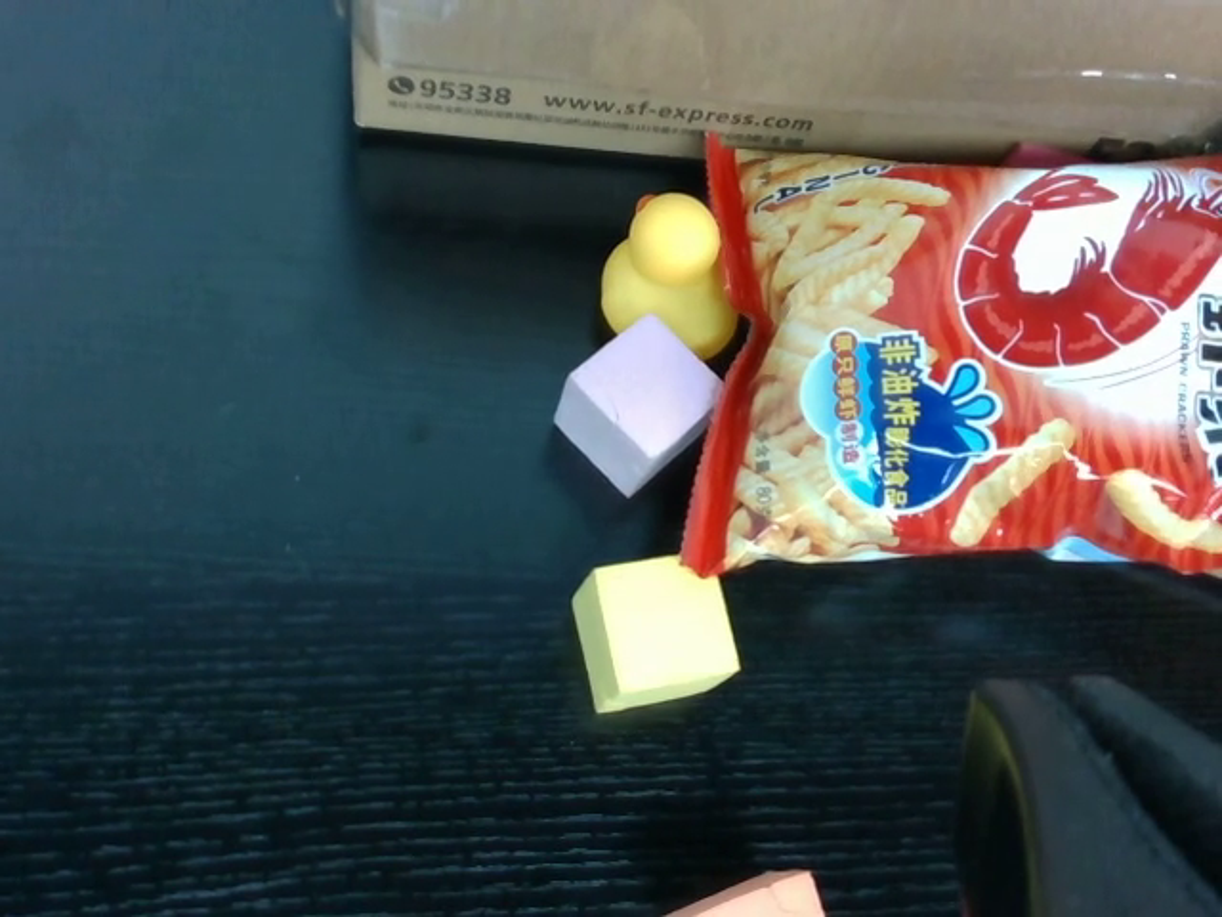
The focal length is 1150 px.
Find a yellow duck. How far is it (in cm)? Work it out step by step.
Pixel: (663, 272)
Endpoints: (663, 319), (697, 202)
Apparent size = sqrt((697 - 663)^2 + (319 - 202)^2) = 122 px
Real size: about 3.8 cm
Depth = focal length * real size / apparent size = 1150 * 3.8 / 122 = 35.8 cm
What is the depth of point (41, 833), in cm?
29.9
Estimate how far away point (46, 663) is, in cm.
31.5
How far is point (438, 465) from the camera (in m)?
0.358
